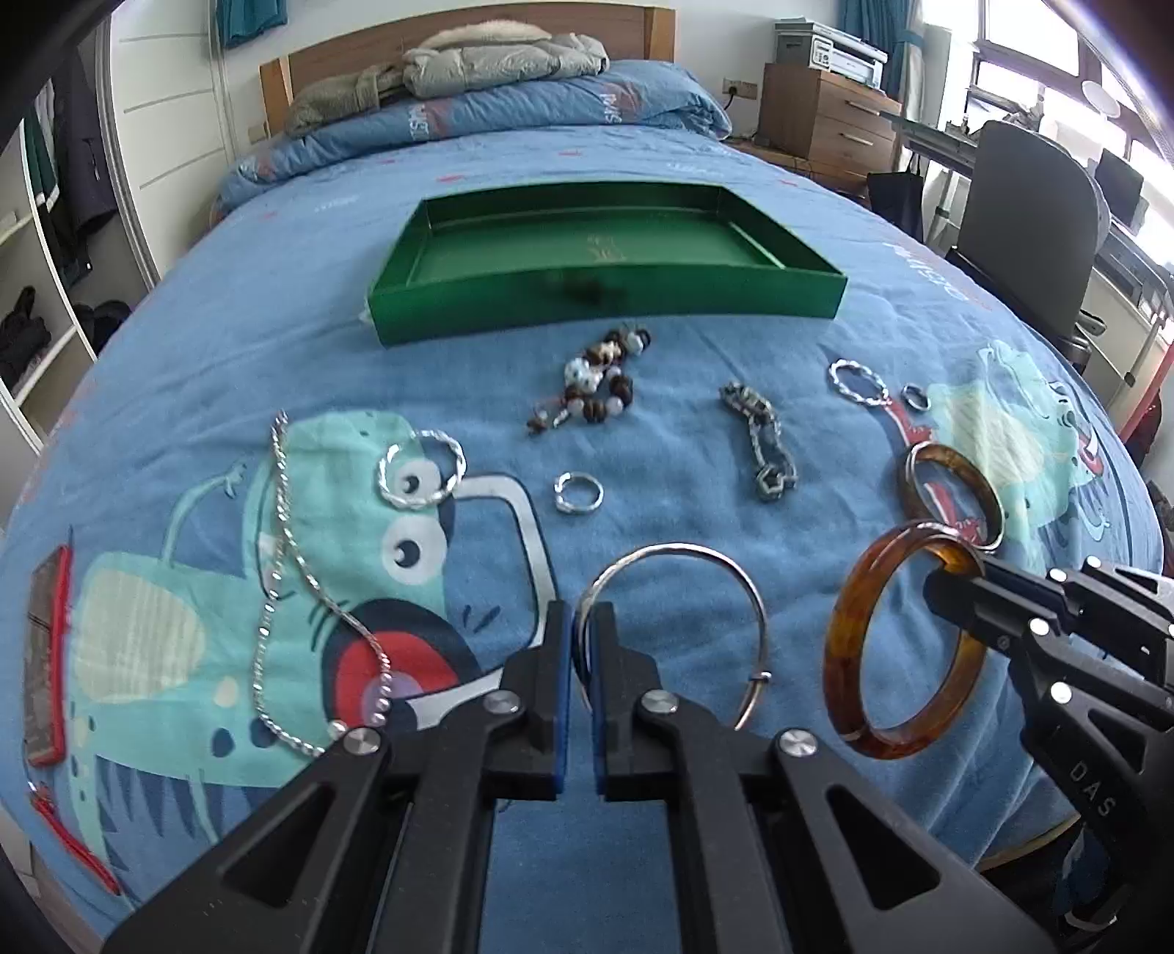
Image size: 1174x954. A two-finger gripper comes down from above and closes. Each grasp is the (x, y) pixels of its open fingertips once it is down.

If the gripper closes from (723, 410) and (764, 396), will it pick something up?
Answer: Yes

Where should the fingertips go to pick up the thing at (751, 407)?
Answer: [[729, 420], [777, 401]]

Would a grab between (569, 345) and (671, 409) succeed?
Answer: Yes

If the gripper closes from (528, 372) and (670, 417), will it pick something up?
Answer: Yes

